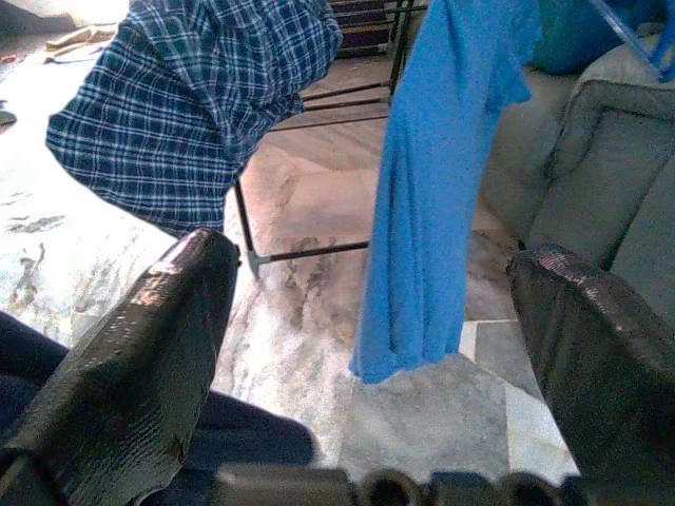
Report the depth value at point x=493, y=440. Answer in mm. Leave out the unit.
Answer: 778
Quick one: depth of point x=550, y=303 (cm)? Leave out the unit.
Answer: 8.2
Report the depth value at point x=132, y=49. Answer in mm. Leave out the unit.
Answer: 332
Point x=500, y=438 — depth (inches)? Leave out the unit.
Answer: 30.7
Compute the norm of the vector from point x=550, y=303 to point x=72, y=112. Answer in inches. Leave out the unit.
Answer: 13.9
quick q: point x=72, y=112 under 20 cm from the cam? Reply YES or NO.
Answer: NO.
